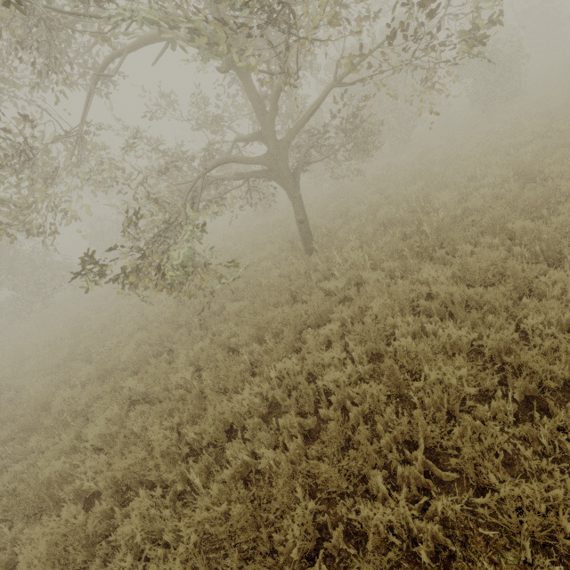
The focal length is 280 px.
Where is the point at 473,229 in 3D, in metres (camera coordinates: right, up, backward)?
(4.28, 1.27, -6.48)

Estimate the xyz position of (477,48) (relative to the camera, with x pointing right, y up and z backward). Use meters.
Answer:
(9.67, 11.86, -14.29)

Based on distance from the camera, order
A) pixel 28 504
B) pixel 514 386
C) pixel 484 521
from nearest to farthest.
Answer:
pixel 484 521
pixel 514 386
pixel 28 504

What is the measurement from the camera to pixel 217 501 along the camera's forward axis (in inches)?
141

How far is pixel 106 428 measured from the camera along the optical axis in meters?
5.55

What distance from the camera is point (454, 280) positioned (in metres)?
5.71

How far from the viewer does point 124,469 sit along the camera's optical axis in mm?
4562

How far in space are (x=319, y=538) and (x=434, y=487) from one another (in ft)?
4.51

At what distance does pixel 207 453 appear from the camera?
4.69 meters

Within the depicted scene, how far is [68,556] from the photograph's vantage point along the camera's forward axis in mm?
3873

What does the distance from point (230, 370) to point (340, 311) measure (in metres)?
2.63

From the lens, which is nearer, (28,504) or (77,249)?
(28,504)

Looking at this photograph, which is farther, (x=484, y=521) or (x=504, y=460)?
(x=504, y=460)

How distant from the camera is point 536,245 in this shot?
202 inches

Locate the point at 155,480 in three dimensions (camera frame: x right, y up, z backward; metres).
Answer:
(-2.01, -3.04, -4.43)

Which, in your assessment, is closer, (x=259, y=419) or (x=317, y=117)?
(x=259, y=419)

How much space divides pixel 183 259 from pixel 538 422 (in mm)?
5750

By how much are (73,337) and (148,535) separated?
11.3m

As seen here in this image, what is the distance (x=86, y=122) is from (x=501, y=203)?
10.5 m

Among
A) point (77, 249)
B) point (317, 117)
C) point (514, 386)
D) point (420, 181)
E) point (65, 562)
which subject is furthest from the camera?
point (77, 249)

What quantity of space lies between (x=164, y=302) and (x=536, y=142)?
46.4 ft

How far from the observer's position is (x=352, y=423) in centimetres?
412

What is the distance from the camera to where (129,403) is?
21.9 ft
